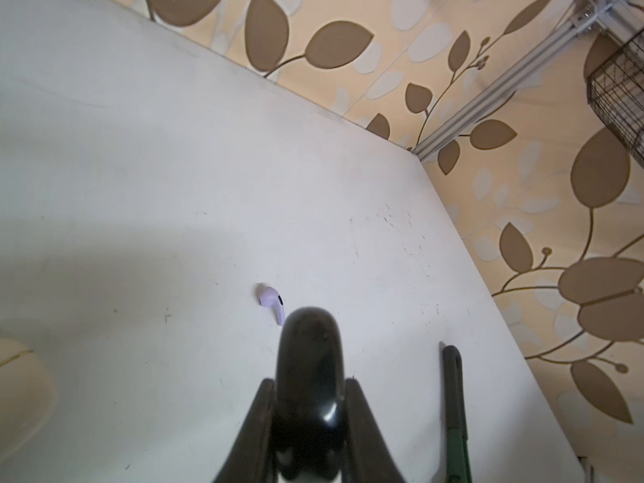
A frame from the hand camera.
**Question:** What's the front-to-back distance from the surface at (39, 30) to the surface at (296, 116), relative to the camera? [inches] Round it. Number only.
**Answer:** 8

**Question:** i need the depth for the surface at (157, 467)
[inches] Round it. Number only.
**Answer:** 5

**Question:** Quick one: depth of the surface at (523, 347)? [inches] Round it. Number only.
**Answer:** 25

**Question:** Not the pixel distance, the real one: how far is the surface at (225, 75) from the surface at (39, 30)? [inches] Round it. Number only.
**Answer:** 7

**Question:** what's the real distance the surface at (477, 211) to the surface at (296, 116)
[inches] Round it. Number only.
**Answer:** 21

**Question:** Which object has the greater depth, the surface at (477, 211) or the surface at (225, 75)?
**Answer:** surface at (477, 211)

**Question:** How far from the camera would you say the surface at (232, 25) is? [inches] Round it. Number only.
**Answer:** 14

